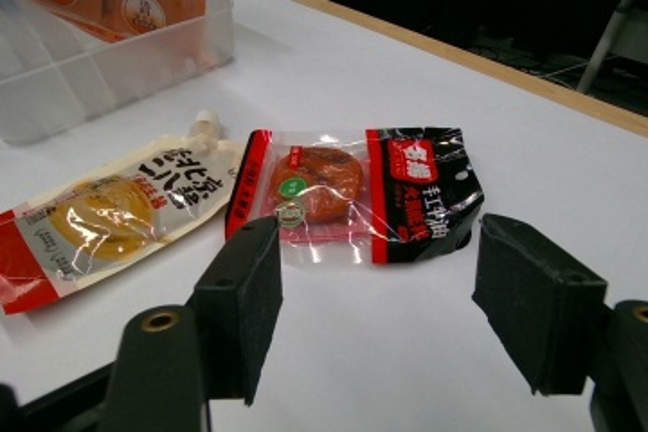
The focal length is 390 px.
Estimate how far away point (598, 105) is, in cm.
38.8
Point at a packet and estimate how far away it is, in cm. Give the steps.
Location: (369, 193)
Opposite edges: (233, 195), (483, 195)
Size in the image = 483 - 233 = 250 px
Actual size: about 15.0 cm
Depth = focal length * actual size / size in the image = 390 * 15.0 / 250 = 23.4 cm
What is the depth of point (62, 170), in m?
0.277
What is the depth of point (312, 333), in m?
0.198
